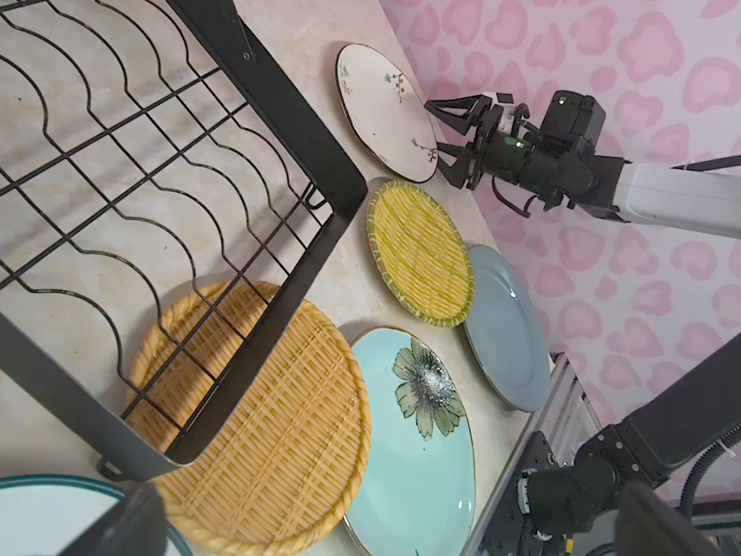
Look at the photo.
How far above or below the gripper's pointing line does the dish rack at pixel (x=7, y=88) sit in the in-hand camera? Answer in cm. up 3.5
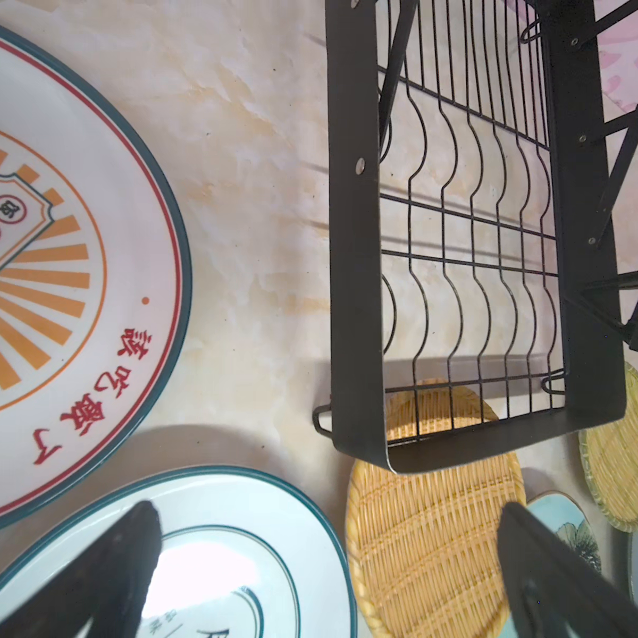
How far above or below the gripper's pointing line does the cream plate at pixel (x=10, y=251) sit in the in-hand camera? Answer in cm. up 4.0
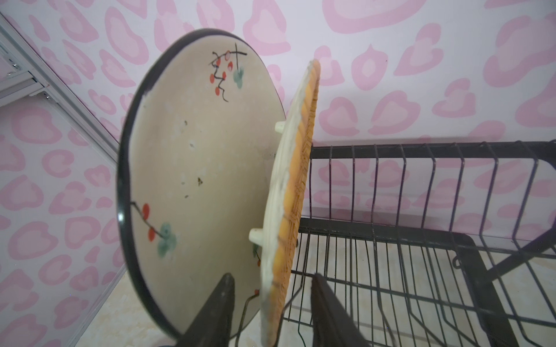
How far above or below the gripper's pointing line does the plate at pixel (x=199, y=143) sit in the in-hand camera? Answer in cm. up 5.2
